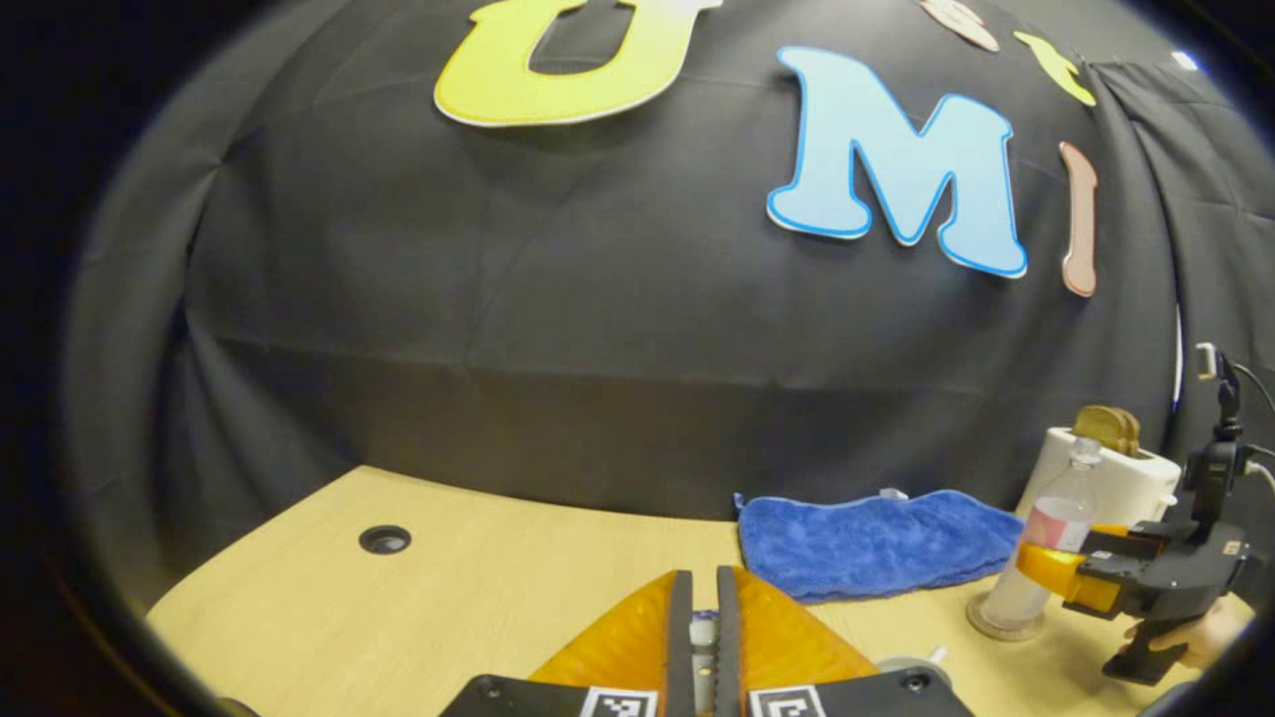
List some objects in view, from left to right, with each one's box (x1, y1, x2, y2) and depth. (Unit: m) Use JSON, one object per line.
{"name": "blue towel", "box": [736, 490, 1023, 603], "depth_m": 0.407}
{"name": "blue letter M", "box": [768, 47, 1027, 277], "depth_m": 0.400}

